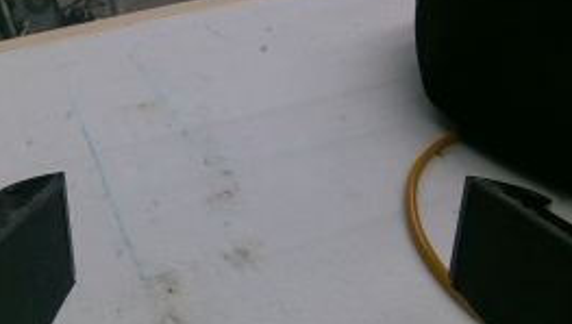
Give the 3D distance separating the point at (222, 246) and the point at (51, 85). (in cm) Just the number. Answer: 19.2
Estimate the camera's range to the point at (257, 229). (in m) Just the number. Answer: 0.222
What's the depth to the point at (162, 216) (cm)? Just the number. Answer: 22.4
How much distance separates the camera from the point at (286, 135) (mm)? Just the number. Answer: 279
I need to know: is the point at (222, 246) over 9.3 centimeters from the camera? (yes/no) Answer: Yes.
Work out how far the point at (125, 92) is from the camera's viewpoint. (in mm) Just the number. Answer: 309
